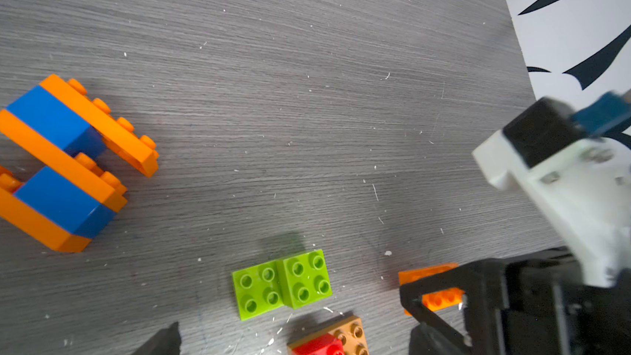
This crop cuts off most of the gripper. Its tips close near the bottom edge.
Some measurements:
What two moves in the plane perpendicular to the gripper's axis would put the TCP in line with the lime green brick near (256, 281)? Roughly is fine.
left 2 centimeters and down 4 centimeters

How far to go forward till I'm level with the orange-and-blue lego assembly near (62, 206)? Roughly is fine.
5 centimeters

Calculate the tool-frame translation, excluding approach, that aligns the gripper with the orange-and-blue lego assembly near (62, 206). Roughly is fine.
left 12 centimeters and up 3 centimeters

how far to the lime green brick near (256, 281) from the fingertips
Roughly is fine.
9 centimeters

